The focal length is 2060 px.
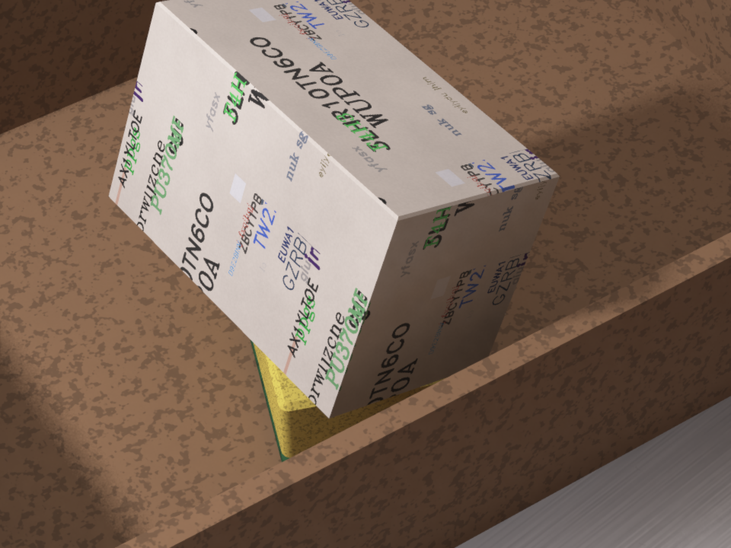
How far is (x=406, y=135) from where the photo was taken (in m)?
0.613

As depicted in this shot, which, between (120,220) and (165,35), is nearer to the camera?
(165,35)

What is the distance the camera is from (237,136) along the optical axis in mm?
621

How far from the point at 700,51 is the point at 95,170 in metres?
0.240

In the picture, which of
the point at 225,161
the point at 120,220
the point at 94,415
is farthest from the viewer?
the point at 120,220

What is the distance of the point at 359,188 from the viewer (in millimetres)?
585

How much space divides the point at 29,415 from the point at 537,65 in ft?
0.826

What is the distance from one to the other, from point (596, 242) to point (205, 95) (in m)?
0.180

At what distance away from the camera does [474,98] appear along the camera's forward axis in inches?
31.35

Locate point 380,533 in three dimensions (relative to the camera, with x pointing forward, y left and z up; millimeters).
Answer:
(624, -4, -79)

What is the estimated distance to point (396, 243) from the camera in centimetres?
58.2

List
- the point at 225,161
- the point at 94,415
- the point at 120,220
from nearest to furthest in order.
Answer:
the point at 225,161 → the point at 94,415 → the point at 120,220

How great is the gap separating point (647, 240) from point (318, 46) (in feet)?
0.544

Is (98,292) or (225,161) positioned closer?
(225,161)

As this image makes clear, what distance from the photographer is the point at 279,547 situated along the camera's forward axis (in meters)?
0.597

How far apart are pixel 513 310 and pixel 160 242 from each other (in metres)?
0.133

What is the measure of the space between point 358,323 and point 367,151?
5.0 centimetres

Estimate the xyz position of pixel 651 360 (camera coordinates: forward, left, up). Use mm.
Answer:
(651, -90, -27)

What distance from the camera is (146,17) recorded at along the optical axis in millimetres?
790

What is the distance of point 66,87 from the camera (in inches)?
31.09

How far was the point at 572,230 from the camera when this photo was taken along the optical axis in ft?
2.452

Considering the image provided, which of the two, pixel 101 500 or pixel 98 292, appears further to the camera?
pixel 98 292

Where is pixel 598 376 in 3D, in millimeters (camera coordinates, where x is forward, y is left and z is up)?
(638, -72, -32)
